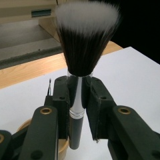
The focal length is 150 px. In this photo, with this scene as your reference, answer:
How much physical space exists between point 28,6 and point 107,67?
45.18 inches

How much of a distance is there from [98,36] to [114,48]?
0.586 metres

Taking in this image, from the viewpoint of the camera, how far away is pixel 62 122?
0.256 feet

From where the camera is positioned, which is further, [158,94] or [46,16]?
[46,16]

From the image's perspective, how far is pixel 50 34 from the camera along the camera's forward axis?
1864mm

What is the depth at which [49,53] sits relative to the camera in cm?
156.2

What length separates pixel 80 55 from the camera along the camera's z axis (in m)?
0.072

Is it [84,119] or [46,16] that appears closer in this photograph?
[84,119]

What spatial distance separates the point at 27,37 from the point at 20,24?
0.399 meters

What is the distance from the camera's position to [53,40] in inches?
70.52

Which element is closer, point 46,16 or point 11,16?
point 11,16

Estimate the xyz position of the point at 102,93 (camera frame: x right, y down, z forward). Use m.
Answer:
(0.013, 0.008, 0.085)

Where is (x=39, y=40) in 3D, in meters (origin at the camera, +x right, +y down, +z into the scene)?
(-0.492, -0.475, 1.713)

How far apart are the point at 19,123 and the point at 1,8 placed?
47.83 inches

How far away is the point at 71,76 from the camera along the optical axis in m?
0.083

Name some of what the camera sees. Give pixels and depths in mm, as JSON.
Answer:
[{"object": "makeup brush", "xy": [84, 50], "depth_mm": 70}]

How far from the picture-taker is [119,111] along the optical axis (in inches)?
2.87

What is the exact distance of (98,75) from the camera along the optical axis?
44.6cm
